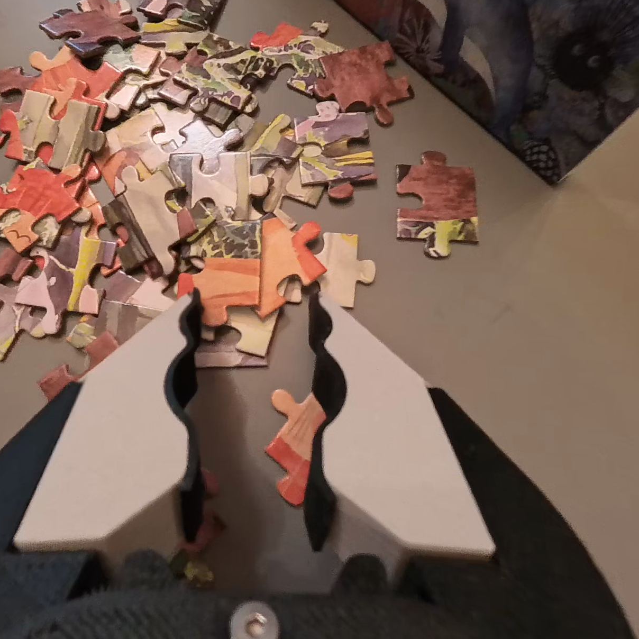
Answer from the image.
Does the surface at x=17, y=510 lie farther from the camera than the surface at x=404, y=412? No
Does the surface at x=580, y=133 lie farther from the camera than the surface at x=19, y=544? Yes
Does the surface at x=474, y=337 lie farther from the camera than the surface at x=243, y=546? Yes
